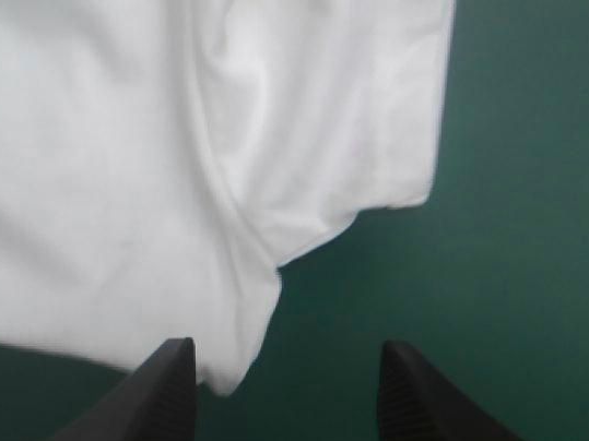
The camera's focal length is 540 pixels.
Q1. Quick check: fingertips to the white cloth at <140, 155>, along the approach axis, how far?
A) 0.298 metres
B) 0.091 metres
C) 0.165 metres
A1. B)

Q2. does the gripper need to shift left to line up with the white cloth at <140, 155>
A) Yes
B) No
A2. A)

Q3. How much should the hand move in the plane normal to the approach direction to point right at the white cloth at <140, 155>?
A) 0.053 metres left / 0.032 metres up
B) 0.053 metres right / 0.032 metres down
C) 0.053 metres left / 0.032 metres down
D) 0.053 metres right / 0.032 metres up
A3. A)

